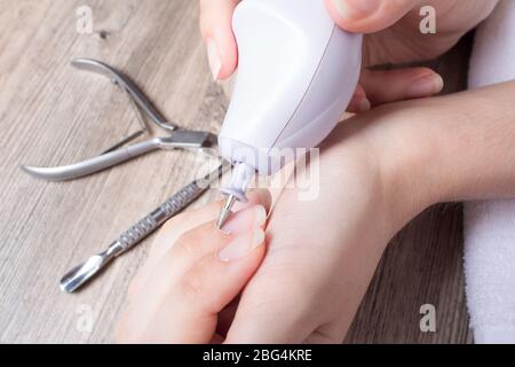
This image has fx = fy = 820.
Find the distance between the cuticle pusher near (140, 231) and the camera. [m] The cuticle pusher near (140, 231) sits about 0.294 m away.
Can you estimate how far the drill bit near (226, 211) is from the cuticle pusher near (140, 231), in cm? Close to 5.8 cm.
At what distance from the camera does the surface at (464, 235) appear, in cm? Its depth is about 29.1 cm.
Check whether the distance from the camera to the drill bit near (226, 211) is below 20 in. Yes.
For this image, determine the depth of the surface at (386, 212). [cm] I'd estimate 26.7 cm.
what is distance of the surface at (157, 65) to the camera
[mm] It's about 340 mm away.
